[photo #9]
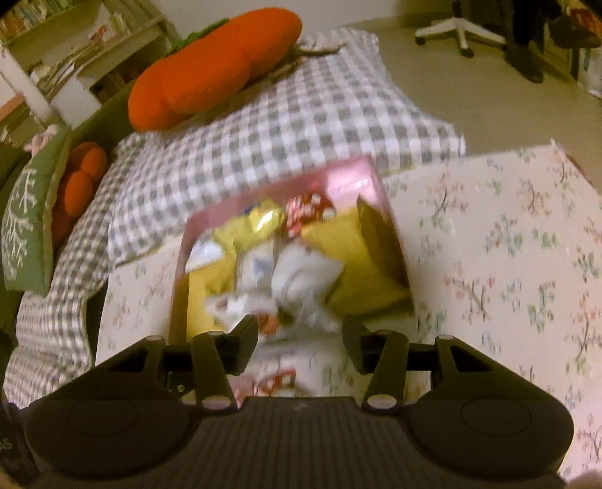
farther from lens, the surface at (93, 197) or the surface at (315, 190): surface at (93, 197)
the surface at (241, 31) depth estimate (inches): 13.0
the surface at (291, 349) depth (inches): 9.5
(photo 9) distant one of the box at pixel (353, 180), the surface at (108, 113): surface at (108, 113)
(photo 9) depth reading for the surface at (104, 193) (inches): 20.5
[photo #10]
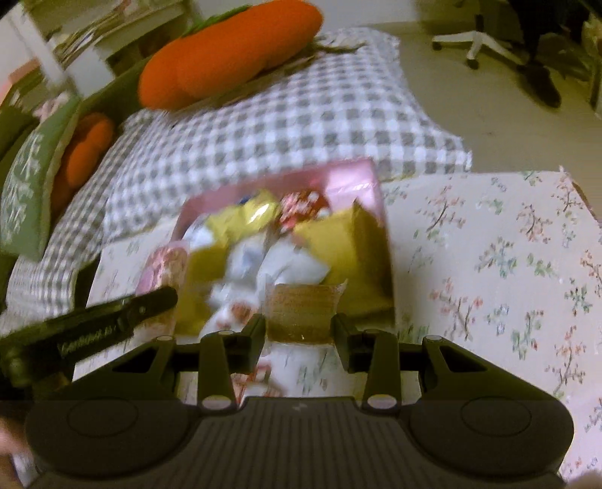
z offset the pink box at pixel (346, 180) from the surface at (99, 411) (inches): 11.0
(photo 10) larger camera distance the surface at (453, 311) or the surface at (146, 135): surface at (146, 135)
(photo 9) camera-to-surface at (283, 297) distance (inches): 9.2
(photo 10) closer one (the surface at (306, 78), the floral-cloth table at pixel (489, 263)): floral-cloth table at pixel (489, 263)
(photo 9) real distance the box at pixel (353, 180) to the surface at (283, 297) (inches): 7.0
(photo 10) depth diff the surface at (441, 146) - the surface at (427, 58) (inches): -32.2
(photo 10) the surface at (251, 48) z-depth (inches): 12.6
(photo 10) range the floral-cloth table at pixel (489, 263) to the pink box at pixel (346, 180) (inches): 7.4
